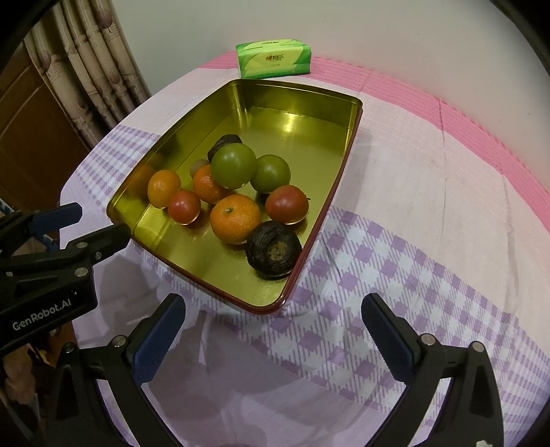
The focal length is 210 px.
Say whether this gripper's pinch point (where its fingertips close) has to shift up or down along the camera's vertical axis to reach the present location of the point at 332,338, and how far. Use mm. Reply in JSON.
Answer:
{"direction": "down", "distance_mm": 39}

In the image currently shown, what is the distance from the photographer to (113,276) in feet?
0.558

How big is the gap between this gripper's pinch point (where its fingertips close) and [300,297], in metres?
0.031

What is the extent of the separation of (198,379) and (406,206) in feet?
0.781

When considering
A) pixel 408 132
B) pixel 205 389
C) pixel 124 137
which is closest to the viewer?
pixel 205 389

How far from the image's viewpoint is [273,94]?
9.06 inches

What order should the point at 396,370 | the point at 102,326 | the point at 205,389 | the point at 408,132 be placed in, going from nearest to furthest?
the point at 396,370, the point at 205,389, the point at 102,326, the point at 408,132

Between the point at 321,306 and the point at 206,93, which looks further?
the point at 206,93

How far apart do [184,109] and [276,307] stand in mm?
337

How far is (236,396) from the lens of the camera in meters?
0.121

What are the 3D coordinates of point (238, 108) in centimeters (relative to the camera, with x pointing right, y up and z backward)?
(-5.0, 17.6, -26.2)

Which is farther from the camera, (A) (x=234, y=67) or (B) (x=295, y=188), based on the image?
(A) (x=234, y=67)

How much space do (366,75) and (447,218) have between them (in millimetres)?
338

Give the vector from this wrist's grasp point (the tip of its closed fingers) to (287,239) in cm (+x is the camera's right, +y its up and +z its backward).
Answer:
(0.8, 3.2, -1.8)

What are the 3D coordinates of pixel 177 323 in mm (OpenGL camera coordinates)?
(-49, -46, -94)

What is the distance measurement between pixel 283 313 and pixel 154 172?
183mm

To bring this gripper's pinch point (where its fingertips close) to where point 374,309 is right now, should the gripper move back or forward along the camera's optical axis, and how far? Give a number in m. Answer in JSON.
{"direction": "back", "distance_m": 0.039}

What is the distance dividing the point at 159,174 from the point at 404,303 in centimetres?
24.7

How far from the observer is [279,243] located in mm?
146

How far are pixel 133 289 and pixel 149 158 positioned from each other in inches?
5.02

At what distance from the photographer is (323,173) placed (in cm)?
19.9

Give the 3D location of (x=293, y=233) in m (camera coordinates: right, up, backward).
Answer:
(0.014, 0.000, -0.152)

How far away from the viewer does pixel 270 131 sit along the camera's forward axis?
233 mm

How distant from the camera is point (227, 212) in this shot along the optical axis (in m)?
0.153

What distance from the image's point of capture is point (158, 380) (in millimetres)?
126

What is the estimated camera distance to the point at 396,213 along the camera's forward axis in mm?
175

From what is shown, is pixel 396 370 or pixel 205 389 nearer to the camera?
pixel 396 370
